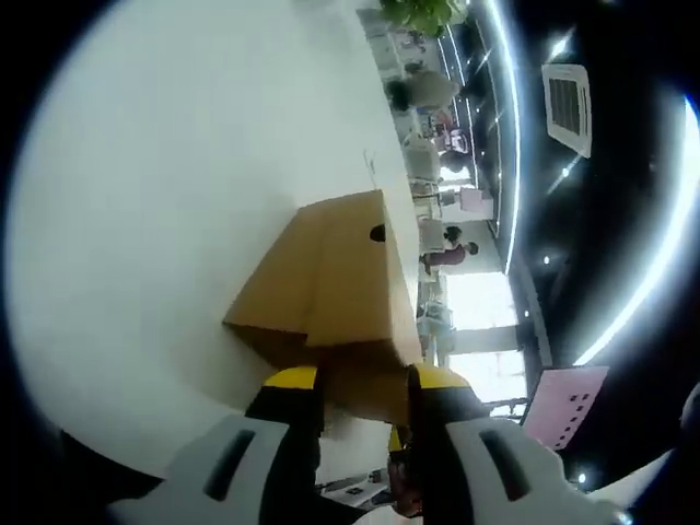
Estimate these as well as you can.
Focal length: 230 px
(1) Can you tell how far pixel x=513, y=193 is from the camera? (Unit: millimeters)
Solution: ~4245 millimeters
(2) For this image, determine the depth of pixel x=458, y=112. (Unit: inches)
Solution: ~187.9 inches
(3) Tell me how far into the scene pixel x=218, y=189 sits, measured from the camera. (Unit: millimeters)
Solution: ~136 millimeters
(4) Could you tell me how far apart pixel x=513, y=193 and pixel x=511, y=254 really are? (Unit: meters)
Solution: ~1.460 meters
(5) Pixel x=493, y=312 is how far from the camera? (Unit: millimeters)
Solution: ~4427 millimeters
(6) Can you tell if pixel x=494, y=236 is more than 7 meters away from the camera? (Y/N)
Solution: N
